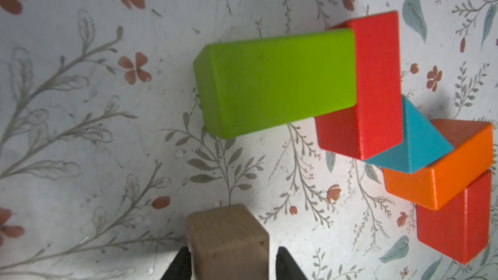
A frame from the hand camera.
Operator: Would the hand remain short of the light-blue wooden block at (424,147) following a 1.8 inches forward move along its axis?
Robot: no
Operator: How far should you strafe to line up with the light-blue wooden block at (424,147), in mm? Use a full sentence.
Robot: Relative to the jaws, the side-to-side position of the light-blue wooden block at (424,147) is 101 millimeters to the right.
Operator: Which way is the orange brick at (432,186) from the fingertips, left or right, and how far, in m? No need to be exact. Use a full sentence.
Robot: The arm's lateral step to align the jaws with the orange brick at (432,186) is 0.11 meters to the right.
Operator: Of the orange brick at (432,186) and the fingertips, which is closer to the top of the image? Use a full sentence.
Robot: The orange brick at (432,186) is nearer the top of the image than the fingertips.
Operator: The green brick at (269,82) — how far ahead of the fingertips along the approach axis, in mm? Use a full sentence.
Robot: The remaining forward travel before the fingers are even with the green brick at (269,82) is 11 millimeters.
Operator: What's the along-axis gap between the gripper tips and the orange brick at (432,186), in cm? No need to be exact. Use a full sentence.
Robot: To be level with the orange brick at (432,186), the gripper must still advance 3 centimeters.
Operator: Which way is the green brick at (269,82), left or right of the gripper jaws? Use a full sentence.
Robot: For alignment with the green brick at (269,82), the direction of travel is right.
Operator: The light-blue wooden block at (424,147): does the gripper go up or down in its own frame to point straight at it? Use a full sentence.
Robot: For pointing at the light-blue wooden block at (424,147), the required vertical shift in the gripper's frame is up.
